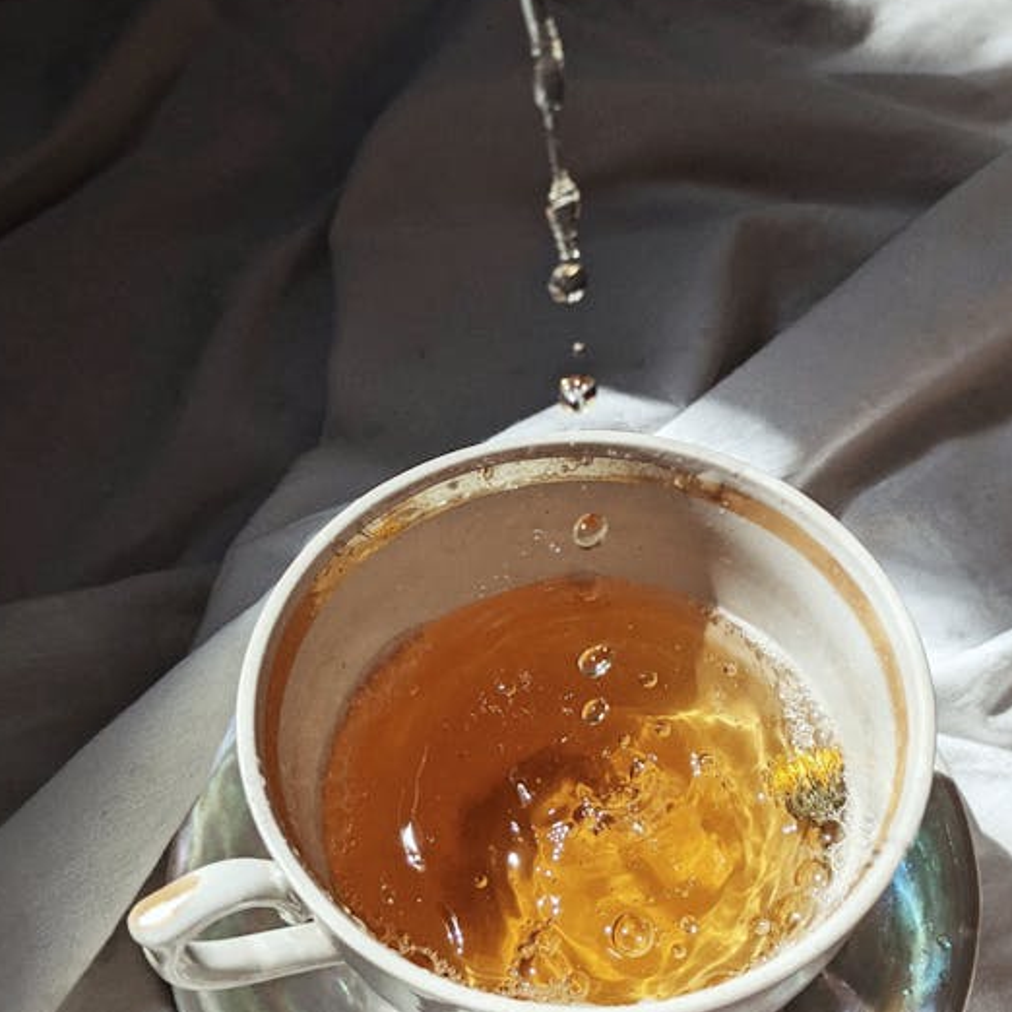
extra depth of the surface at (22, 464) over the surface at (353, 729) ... 0.096m.
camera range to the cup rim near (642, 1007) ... 0.398m.
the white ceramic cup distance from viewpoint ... 0.468m.
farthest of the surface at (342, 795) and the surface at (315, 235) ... The surface at (315, 235).
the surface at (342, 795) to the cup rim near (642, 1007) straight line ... 0.078m.
